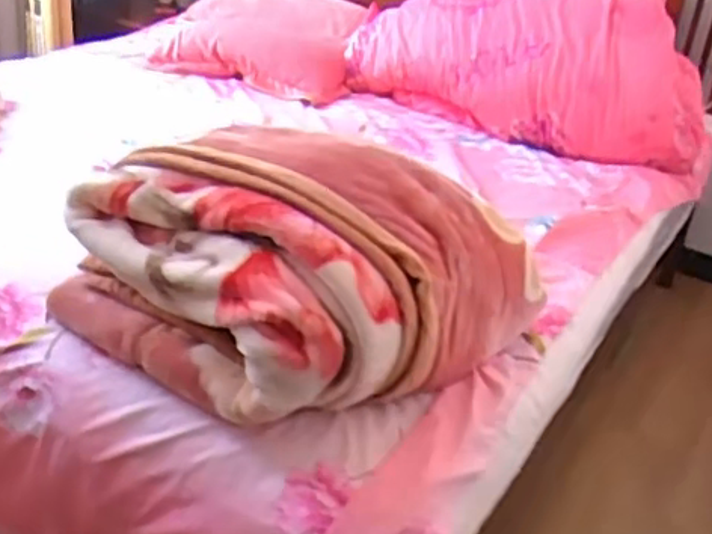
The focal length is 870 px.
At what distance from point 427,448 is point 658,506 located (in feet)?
3.73

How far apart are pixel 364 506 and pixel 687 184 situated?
1.56m

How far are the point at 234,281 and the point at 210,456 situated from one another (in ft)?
0.76

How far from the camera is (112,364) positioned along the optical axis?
4.122 feet

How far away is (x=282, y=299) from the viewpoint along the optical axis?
3.574 feet

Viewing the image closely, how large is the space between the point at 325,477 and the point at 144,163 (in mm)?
554

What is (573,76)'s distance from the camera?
224.7cm

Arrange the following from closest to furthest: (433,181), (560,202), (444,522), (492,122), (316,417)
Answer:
1. (444,522)
2. (316,417)
3. (433,181)
4. (560,202)
5. (492,122)

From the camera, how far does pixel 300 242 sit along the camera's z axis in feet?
3.77

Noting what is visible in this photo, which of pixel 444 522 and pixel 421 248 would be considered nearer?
pixel 444 522

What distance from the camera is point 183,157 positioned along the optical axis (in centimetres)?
130.0

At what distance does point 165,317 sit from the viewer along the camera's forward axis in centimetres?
123.2

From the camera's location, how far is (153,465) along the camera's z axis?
1.17 metres

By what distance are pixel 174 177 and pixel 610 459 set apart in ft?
4.59

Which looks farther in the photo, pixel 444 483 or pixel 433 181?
pixel 433 181

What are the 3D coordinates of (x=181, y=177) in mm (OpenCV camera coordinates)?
(-256, -132, 1282)

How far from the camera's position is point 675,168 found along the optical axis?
88.67 inches

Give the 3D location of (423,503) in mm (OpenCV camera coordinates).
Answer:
(82, 288, 1066)

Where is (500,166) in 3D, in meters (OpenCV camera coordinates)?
(0.354, -0.247, 2.142)

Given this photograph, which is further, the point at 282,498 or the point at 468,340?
the point at 468,340

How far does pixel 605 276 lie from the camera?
1712 mm

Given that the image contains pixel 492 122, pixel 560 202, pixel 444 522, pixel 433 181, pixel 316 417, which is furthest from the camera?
pixel 492 122

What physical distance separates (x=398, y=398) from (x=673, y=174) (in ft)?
4.43
